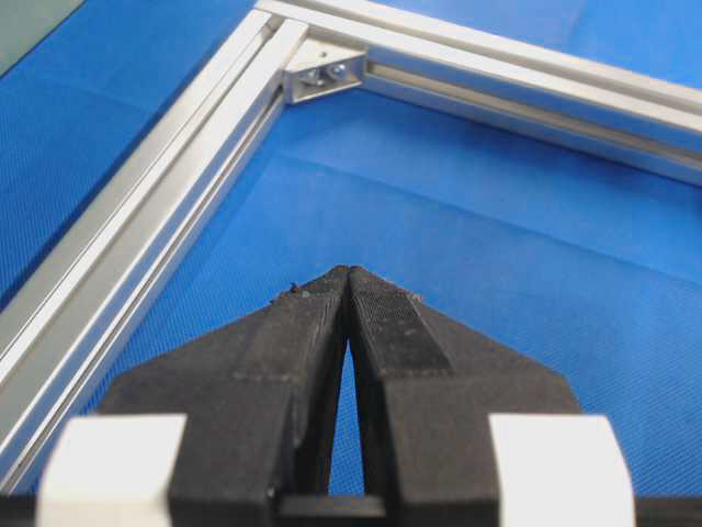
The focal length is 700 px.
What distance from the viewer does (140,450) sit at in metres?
0.066

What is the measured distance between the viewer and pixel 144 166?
0.266 meters

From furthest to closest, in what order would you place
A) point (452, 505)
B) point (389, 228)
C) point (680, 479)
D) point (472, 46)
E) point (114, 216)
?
1. point (472, 46)
2. point (389, 228)
3. point (114, 216)
4. point (680, 479)
5. point (452, 505)

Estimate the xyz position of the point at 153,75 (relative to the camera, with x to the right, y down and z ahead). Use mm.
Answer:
(-88, -87, 331)

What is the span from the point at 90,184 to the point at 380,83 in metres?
0.136

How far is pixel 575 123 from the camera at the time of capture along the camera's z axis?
0.305 m

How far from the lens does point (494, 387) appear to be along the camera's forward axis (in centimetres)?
7.4

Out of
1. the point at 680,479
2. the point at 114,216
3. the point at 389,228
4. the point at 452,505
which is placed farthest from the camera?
the point at 389,228

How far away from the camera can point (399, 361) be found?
8.4 centimetres

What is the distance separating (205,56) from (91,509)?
1.011ft

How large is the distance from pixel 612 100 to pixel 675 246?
6.6 centimetres

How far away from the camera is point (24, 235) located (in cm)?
26.7

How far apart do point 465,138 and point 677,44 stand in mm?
147

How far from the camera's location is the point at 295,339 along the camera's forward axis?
0.306 ft

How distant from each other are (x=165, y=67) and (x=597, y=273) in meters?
0.217

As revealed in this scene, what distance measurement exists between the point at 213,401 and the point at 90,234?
0.187 m

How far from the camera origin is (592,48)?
36.1 cm

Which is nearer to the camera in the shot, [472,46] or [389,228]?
[389,228]

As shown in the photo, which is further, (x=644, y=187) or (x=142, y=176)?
(x=644, y=187)

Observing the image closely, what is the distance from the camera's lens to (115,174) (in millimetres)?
289

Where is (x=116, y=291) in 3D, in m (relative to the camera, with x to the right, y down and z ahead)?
(-0.073, 0.011, 0.229)

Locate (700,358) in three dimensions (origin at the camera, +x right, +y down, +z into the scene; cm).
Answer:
(12.8, 3.5, 24.7)

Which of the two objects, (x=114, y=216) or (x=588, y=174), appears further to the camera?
(x=588, y=174)
